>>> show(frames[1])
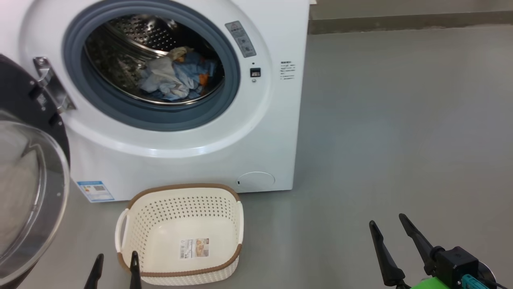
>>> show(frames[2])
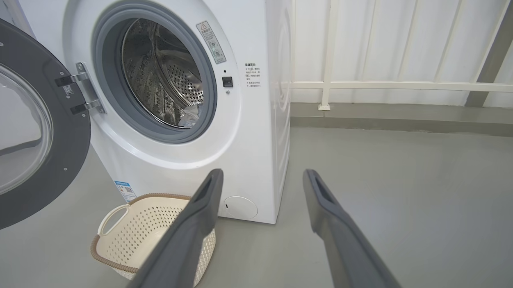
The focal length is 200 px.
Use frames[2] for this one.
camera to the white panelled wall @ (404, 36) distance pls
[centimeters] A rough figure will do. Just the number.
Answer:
93
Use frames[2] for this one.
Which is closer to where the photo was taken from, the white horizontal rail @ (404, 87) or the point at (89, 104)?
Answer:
point at (89, 104)
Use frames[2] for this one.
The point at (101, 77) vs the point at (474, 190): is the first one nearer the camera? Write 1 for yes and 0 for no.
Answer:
1
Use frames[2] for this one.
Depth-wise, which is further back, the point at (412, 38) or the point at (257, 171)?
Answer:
point at (412, 38)
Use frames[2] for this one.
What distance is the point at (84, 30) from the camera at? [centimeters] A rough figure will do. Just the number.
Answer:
42
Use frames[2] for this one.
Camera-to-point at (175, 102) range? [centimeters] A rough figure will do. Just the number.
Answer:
77
